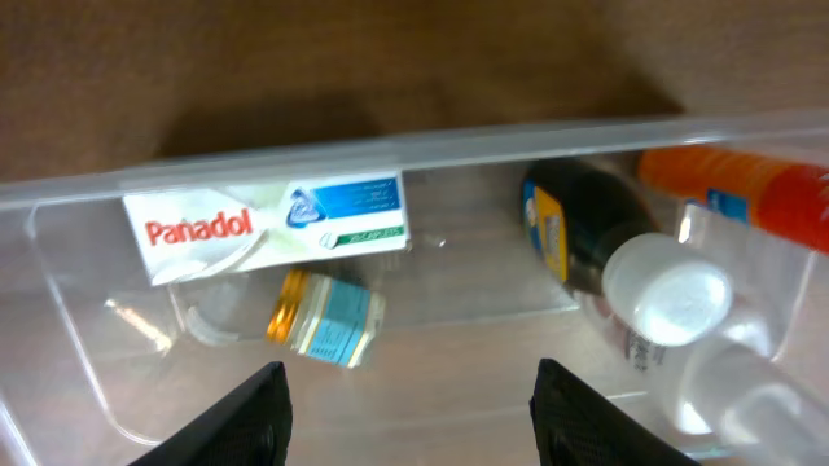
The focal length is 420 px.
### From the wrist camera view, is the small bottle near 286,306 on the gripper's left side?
Yes.

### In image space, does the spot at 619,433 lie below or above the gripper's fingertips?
The spot at 619,433 appears below the gripper's fingertips in the image.

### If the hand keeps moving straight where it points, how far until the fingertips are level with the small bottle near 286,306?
About 9.4 cm along the axis.

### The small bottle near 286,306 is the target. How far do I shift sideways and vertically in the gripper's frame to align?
The gripper should go 6.1 cm to the left and 4.7 cm down.

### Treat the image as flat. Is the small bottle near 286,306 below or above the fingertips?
The small bottle near 286,306 appears above the fingertips in the image.

